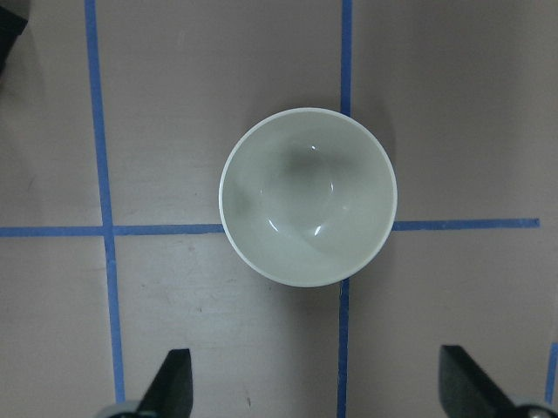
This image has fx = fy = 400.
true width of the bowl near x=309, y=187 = 0.149 m.
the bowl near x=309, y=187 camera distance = 0.411 m.
